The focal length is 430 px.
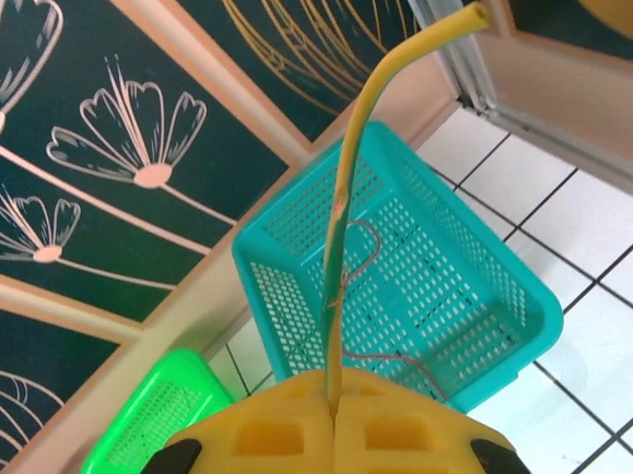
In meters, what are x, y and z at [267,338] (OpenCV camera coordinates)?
(-0.055, 0.113, 0.486)

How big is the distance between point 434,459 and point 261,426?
28mm

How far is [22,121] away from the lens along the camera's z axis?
1.352ft

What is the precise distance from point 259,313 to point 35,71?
328mm

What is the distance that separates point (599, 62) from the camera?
0.416 meters

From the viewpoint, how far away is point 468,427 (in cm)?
6.6

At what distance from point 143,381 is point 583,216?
0.576 meters

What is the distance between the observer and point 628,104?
1.391 feet

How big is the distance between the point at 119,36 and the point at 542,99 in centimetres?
49.0

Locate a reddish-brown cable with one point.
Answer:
(378, 246)

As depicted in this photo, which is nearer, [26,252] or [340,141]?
[26,252]

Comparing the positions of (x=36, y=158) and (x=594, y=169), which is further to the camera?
(x=594, y=169)

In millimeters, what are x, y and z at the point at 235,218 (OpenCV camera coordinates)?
(-110, -25, 593)

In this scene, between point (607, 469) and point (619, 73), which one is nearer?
point (607, 469)

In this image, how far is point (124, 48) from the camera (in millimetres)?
416

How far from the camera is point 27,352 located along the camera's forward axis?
0.556m

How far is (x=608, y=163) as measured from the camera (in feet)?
1.547

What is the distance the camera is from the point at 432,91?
628 millimetres
